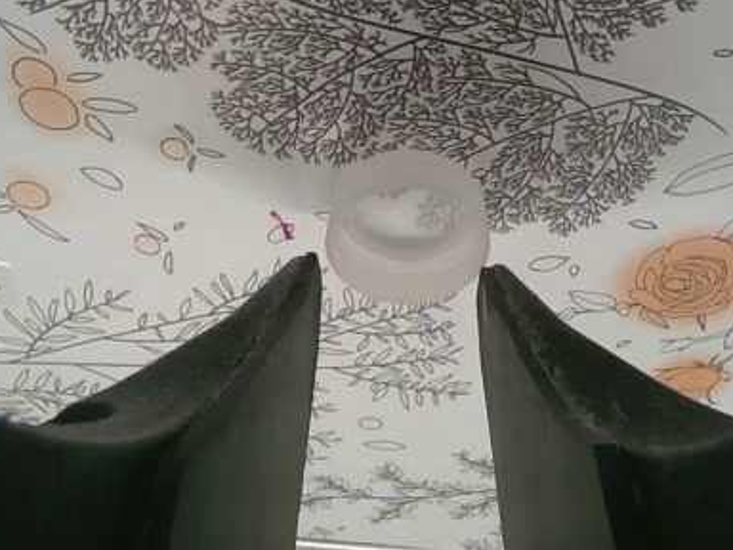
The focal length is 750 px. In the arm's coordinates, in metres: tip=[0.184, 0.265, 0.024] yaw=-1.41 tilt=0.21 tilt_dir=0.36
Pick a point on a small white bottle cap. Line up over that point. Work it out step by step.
Small white bottle cap: at (409, 241)
Spot straight below the gripper: (397, 276)
Offset right in the picture ≈ 0.002 m
Offset up in the picture ≈ 0.007 m
Picture right, in the arm's axes = (cos(yaw), sin(yaw)) = (cos(-1.41), sin(-1.41)) = (0.160, -0.987)
Picture up, in the arm's axes = (-sin(yaw), cos(yaw)) = (0.987, 0.160)
Move = offset right · picture right + offset up · picture up = 0.002 · (0.160, -0.987) + 0.007 · (0.987, 0.160) = (0.007, -0.001) m
Goal = tip + move = (0.184, 0.265) + (0.007, -0.001) = (0.191, 0.264) m
Distance to move = √(0.007² + (-0.001)²) = 0.007 m
Lined up before the move (within 0.02 m)? 0.007 < 0.02, so yes
